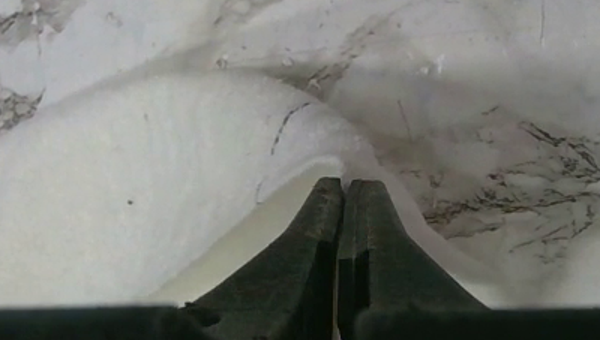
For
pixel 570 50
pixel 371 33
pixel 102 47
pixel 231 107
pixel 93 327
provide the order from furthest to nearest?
pixel 102 47, pixel 231 107, pixel 371 33, pixel 570 50, pixel 93 327

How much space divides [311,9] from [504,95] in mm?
112

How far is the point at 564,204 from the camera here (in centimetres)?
30.2

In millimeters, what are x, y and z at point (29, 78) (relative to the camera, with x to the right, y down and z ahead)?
(-171, -60, 434)

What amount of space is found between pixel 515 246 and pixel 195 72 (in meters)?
0.201

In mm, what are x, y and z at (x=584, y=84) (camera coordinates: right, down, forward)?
(134, -40, 290)

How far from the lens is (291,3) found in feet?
1.141

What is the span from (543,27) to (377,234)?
228 millimetres

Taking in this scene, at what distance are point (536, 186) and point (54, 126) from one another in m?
0.291

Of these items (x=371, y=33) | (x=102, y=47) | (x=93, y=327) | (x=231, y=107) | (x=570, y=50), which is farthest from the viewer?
(x=102, y=47)

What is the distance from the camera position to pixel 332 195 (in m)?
0.131

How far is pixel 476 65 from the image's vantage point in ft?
1.018

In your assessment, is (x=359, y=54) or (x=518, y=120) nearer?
(x=518, y=120)

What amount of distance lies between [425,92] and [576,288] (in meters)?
0.121

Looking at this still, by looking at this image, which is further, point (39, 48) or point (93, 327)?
point (39, 48)

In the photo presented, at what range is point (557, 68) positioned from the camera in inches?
11.56

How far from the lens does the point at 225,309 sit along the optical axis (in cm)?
7.9

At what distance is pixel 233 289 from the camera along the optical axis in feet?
0.287

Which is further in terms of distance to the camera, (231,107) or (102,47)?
(102,47)

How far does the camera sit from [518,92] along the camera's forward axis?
0.303 metres

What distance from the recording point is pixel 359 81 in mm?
338

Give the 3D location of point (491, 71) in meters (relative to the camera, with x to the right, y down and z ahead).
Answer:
(0.094, -0.048, 0.307)

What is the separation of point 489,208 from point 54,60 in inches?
11.11
